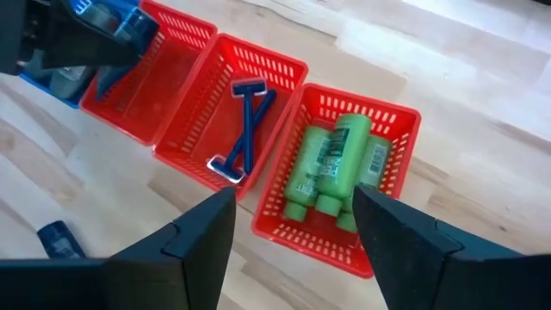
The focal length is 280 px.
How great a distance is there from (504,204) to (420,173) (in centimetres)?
8.1

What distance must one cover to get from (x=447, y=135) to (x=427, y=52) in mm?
98

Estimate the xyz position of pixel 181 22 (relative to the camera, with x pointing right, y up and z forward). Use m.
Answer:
(-0.113, 0.159, 0.336)

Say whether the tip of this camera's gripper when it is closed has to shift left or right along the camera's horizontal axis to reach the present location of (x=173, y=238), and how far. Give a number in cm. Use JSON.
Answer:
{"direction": "left", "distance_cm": 3.4}

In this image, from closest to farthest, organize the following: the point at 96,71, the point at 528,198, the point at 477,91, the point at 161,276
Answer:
the point at 161,276, the point at 528,198, the point at 477,91, the point at 96,71

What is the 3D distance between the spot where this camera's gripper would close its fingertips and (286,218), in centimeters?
19.2

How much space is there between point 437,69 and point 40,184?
0.521 metres

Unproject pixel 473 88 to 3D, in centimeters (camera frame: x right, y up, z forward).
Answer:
(21.3, 7.2, 29.8)

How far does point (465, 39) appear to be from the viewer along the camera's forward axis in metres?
0.311

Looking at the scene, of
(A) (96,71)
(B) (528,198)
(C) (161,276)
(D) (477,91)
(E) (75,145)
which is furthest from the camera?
(E) (75,145)

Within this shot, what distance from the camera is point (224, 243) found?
8.8 cm

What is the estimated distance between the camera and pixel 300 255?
0.297 m

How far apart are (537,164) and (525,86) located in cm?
8.3

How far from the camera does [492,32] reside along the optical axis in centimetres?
30.7

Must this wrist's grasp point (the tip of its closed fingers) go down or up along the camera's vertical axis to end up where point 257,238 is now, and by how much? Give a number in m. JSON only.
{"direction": "down", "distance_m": 0.073}

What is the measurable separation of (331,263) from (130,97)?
0.322 m

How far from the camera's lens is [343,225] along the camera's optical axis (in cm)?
27.3

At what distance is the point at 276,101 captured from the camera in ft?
1.102

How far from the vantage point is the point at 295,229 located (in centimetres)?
29.3

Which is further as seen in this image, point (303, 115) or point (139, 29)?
point (139, 29)

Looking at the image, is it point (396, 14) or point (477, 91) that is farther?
point (396, 14)

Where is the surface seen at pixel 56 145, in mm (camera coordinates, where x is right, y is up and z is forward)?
(-303, 14, 386)

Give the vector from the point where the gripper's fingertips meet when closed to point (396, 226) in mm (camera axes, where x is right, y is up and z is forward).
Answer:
(23, -1, -32)

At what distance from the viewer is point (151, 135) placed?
32.8 cm

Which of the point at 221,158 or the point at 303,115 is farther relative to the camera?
the point at 221,158

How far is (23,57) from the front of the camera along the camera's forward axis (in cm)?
22.0

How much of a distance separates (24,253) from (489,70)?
0.600m
